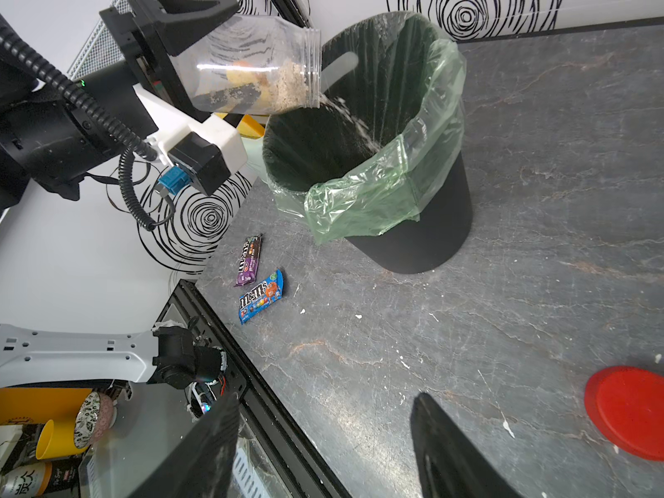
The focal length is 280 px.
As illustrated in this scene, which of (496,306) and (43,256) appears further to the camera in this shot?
(43,256)

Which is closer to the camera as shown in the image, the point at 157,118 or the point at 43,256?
the point at 157,118

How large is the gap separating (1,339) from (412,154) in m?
0.481

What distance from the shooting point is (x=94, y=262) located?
631 mm

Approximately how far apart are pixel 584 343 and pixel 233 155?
0.388m

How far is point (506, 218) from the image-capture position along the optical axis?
0.387 meters

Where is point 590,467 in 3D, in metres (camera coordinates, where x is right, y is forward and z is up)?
(0.245, 0.272, -0.194)

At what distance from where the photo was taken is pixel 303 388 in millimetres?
462

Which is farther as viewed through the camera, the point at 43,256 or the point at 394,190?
the point at 43,256

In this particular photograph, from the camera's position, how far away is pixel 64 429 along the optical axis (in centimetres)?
70.4

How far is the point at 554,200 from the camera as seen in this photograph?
1.197ft

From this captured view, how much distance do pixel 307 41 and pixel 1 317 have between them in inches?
30.88

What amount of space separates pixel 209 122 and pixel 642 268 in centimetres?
43.8

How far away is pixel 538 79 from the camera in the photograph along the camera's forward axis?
0.432 m

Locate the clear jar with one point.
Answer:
[280, 47]

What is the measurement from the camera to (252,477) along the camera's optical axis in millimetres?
450

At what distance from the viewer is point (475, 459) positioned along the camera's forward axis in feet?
0.219

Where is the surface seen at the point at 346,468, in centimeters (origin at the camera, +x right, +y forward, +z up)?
(1.9, 38.4, -28.1)
